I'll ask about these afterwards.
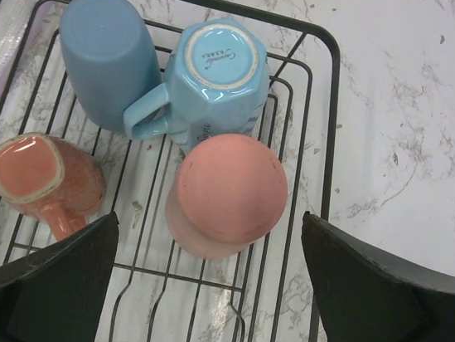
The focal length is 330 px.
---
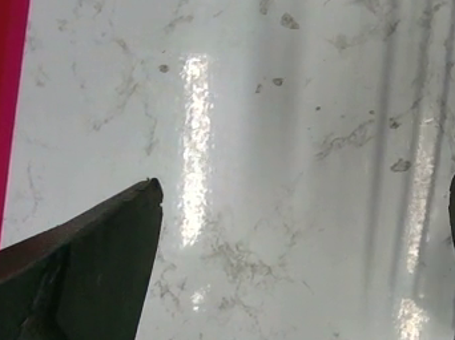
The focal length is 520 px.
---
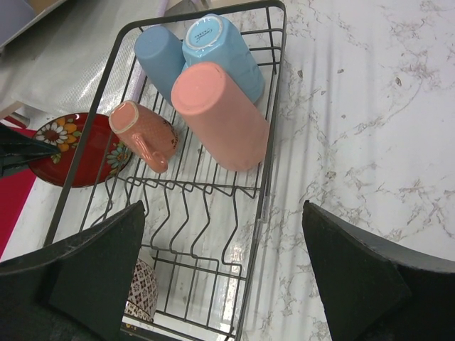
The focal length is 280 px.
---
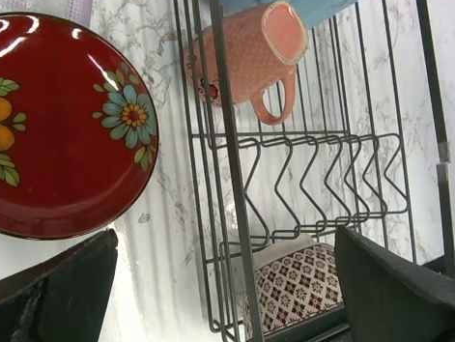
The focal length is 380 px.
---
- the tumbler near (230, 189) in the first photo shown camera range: 17cm.
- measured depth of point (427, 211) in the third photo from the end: 30cm.
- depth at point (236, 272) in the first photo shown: 31cm.
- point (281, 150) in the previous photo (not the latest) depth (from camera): 38cm.
